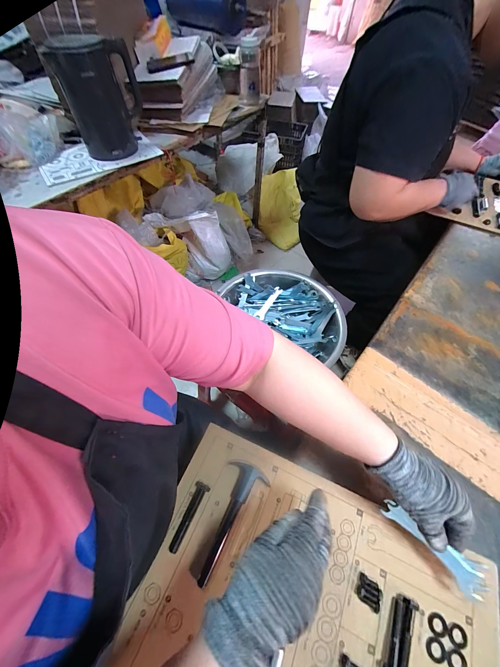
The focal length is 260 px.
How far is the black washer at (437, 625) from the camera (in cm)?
28.0
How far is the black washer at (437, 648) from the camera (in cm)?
27.0
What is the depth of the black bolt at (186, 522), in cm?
31.7
